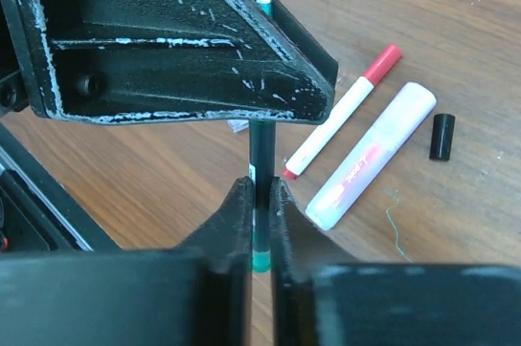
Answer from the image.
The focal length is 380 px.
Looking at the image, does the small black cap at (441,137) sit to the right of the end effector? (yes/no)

Yes

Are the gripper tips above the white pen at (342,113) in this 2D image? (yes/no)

No.

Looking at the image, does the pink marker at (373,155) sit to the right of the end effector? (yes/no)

Yes

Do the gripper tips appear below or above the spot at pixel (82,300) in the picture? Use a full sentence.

In the picture, the gripper tips are above the spot at pixel (82,300).

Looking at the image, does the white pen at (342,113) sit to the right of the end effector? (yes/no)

Yes

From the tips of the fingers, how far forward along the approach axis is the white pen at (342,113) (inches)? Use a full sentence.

Moving straight along its axis, the tool tip reaches the level of the white pen at (342,113) after 4.3 inches.

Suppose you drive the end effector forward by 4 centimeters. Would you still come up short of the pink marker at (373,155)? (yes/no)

Yes

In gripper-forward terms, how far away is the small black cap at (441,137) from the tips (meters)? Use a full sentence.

The approach depth from the fingertips to the small black cap at (441,137) is about 0.077 meters.

